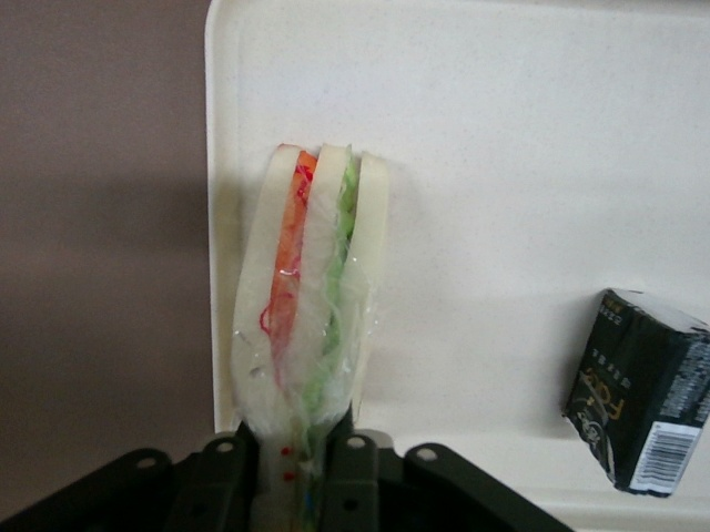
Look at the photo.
The camera depth at the point at column 234, row 77 is 18 centimetres.
The camera depth at the point at column 484, row 338 is 22 centimetres.
The camera depth at the point at column 402, row 440 is 23 centimetres.
The camera depth at the point at column 450, row 430 is 23 centimetres.
